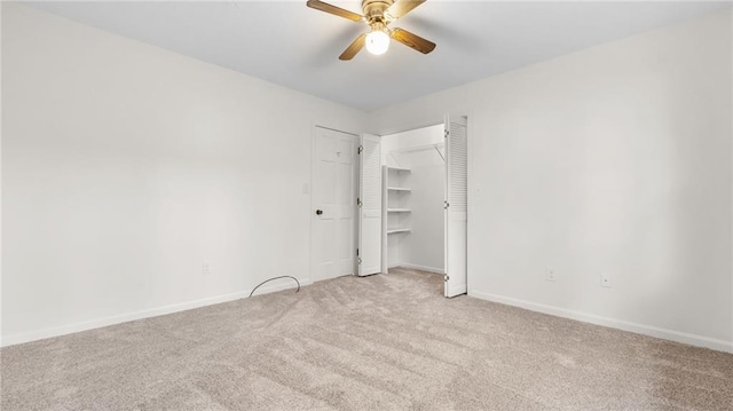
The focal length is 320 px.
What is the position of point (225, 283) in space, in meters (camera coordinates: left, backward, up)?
(1.46, -3.33, -0.80)

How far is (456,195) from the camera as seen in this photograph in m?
3.56

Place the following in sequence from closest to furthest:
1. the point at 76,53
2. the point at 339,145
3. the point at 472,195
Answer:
the point at 76,53, the point at 472,195, the point at 339,145

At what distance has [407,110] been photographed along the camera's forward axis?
14.2 ft

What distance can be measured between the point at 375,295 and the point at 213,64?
294cm

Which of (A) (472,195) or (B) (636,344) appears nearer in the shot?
(B) (636,344)

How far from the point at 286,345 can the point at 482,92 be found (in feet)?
10.4

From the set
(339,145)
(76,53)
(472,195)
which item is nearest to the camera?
(76,53)

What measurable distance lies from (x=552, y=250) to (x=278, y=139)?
3130 mm

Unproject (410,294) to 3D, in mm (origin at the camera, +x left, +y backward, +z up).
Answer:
(-497, -3639, -1006)

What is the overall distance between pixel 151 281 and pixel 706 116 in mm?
4573

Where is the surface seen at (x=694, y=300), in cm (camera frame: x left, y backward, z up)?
(-239, -235, -69)

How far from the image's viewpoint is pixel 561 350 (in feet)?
7.22

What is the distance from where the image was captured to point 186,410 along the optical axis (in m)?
1.52

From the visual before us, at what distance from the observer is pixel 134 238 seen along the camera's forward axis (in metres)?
2.76

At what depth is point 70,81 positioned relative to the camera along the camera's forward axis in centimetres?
249

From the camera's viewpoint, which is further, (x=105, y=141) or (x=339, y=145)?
(x=339, y=145)

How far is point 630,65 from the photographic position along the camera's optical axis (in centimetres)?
264

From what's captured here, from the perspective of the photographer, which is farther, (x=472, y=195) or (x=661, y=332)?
(x=472, y=195)

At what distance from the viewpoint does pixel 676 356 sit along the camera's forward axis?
2.13 metres

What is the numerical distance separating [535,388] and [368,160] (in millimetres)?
3460

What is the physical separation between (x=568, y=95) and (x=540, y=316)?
2045 millimetres

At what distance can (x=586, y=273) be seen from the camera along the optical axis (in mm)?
2846
